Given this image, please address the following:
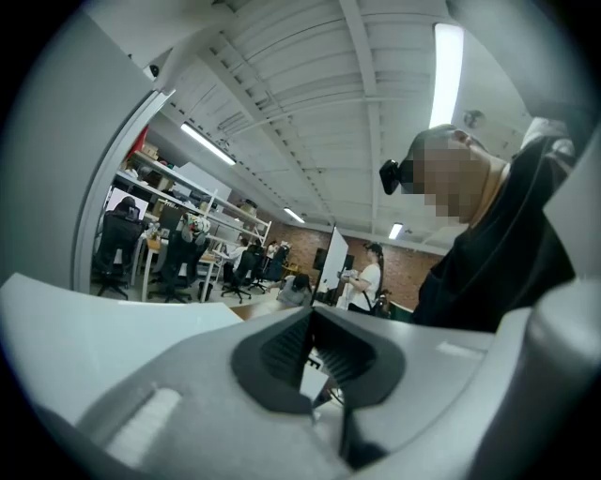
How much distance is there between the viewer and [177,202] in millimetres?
1833

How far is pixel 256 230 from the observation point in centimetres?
406.7

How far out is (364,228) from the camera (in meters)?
4.34

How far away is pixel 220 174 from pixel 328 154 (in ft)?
7.96

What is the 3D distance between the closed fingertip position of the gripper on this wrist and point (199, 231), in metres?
1.61

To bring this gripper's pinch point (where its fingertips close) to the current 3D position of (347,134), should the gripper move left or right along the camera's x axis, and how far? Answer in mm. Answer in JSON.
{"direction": "right", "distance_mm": 529}

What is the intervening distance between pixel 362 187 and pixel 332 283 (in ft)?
5.99

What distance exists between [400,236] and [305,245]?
3.06m

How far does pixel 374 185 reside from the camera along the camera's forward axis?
2.07 m

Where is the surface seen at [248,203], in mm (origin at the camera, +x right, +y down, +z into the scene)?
(-1380, -855, 3323)

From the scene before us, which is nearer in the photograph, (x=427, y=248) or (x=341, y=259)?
(x=341, y=259)

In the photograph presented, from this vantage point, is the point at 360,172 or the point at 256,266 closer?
the point at 360,172

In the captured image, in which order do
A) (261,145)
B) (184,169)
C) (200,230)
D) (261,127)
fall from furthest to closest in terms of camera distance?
(184,169)
(261,145)
(261,127)
(200,230)

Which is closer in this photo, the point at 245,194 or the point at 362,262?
the point at 245,194

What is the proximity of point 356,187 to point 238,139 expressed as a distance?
2322 millimetres

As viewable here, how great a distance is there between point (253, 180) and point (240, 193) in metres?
0.53

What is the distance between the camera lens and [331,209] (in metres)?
3.98

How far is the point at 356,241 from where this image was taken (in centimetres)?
453.9

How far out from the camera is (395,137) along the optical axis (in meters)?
1.27

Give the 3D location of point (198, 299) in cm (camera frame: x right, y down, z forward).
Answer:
(-150.7, 87.2, 166.9)

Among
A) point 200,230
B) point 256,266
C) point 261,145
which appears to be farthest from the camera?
point 256,266

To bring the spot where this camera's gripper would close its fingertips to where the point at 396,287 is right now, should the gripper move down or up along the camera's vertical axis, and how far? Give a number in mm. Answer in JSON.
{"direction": "down", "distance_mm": 1383}

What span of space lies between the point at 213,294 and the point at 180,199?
5.799 ft

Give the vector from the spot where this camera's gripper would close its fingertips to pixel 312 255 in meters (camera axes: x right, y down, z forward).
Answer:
(0.247, 0.509, 4.572)

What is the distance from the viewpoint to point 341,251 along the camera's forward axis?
216.3 cm

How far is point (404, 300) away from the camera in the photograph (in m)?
3.44

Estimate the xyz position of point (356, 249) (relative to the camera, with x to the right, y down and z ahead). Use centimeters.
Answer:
(167.9, 36.8, 446.5)
